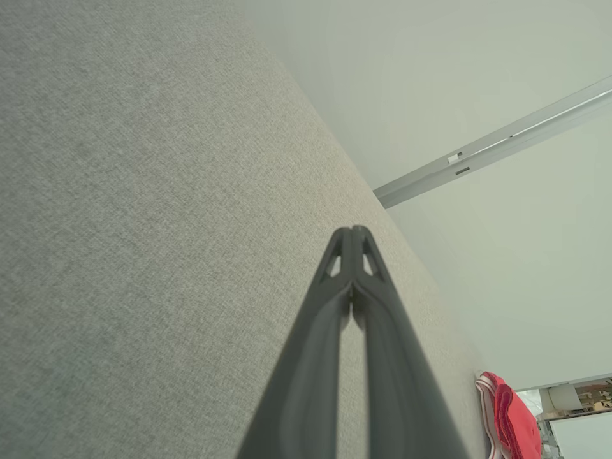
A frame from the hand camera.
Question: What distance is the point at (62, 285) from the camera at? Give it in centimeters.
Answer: 15.0 centimetres

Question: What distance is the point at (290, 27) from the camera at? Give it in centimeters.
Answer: 64.5 centimetres

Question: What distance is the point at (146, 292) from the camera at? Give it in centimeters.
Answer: 17.5 centimetres

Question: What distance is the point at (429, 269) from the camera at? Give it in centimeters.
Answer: 94.7 centimetres

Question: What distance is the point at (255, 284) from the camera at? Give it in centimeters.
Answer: 22.7 centimetres

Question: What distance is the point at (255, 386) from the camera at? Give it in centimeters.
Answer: 20.3 centimetres

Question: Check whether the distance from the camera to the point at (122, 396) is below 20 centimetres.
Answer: yes

